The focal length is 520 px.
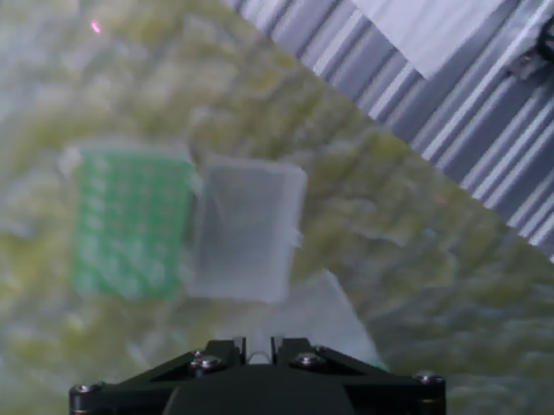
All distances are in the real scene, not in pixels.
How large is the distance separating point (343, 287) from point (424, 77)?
0.254m

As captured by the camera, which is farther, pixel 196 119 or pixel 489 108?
pixel 489 108

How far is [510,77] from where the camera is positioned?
585 millimetres

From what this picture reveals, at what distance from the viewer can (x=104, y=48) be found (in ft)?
1.700

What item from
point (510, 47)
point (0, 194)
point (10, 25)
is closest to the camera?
point (10, 25)

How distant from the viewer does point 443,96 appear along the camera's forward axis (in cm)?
58.0

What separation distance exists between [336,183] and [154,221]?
23.2 cm

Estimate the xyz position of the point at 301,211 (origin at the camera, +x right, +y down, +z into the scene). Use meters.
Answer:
(0.028, 0.005, 0.587)

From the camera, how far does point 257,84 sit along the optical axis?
1.791 ft

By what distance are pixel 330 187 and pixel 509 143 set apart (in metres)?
0.213

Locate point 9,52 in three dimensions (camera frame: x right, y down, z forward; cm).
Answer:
(-26.2, -15.2, 50.8)

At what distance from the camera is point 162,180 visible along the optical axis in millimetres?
420

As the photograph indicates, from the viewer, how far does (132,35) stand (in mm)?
519

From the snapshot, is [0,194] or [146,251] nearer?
[146,251]

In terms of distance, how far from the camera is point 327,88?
556 millimetres

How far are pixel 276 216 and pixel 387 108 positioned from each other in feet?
0.557

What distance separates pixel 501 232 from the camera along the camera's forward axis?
62.5 cm

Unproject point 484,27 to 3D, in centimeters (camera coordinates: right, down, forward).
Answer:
(22.3, -19.4, 56.6)

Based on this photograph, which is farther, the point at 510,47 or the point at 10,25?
the point at 510,47

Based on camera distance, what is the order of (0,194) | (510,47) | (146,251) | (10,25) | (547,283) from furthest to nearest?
(547,283) → (510,47) → (0,194) → (10,25) → (146,251)

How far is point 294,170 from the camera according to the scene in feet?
1.872

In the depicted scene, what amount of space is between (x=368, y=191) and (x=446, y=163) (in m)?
0.095

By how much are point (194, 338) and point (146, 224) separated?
8.99 inches
